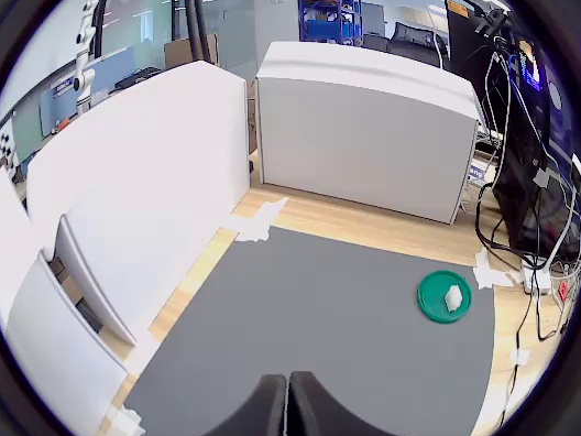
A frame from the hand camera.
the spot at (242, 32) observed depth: 392.6cm.
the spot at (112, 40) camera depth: 238.2cm.
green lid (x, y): (432, 307)
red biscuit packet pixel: No red biscuit packet in this image.
